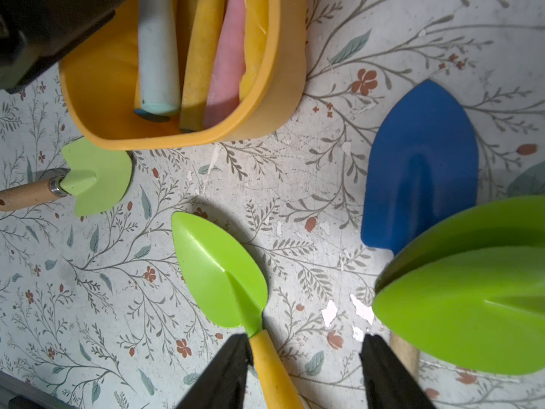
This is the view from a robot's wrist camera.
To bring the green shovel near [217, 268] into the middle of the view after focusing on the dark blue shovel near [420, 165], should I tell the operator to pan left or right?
left
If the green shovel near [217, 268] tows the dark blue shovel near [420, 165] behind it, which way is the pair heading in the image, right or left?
left
